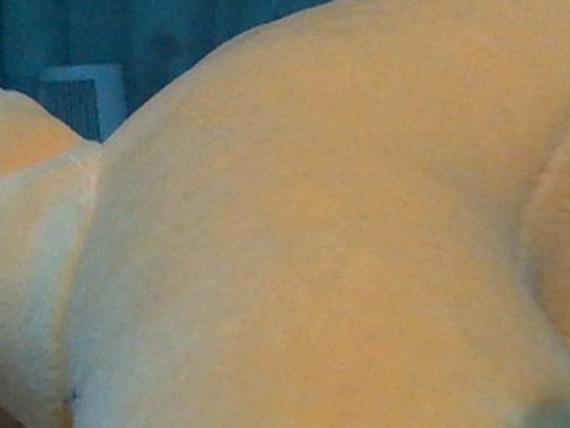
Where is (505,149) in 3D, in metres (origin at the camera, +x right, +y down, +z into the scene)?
(0.027, -0.008, 0.107)

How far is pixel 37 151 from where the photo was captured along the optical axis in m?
0.129

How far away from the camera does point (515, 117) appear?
0.364 feet

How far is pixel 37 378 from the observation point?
10.5cm

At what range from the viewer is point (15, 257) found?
0.111 meters

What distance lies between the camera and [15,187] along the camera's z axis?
4.68 inches

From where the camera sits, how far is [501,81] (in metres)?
0.114

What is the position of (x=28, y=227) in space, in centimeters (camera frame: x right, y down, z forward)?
(-3.5, 0.2, 11.2)

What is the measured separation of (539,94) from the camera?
0.116m

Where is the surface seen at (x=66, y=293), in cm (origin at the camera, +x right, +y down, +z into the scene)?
(-2.7, 1.0, 10.4)

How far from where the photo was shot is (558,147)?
114mm

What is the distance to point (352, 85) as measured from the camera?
0.344ft
